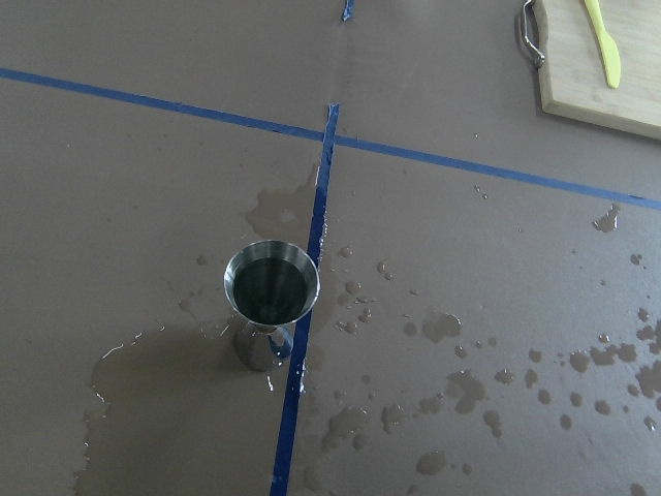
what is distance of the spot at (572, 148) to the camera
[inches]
18.8 inches
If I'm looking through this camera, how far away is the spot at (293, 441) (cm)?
31.8 centimetres
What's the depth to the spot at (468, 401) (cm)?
34.9 centimetres
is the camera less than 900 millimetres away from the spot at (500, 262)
Yes
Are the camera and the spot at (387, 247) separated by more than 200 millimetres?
Yes
